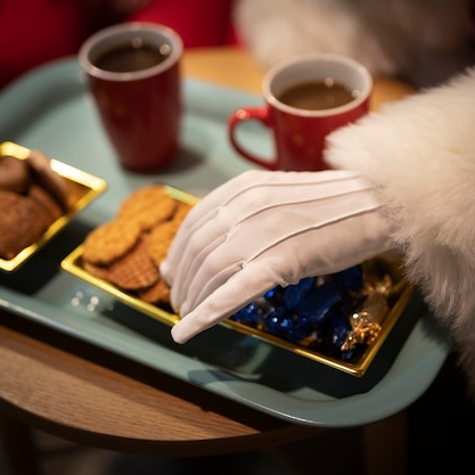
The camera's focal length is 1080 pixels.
What is the distance between the camera and the white glove? Round it. 69 cm from the camera.
Camera distance of the golden cookie at (133, 270)? Round it. About 75 cm from the camera.
Camera-to-gold rectangular dish at (259, 330) range? Round it. The depth is 71 cm.
Which lies at a shorter distance from the camera: point (194, 82) or point (32, 30)? Point (194, 82) is in front.
Say the depth of the round chocolate cookie at (6, 224). Round it. Looks like 76 cm.
Which is closer: point (297, 125), point (190, 103)? Looks like point (297, 125).
Can you estimate how far the round chocolate cookie at (6, 224) is from the white glove at (268, 239)? Round it. roughly 20 cm
Judge whether the red ceramic mug at (137, 91) lies more than 180 cm away from the camera. no
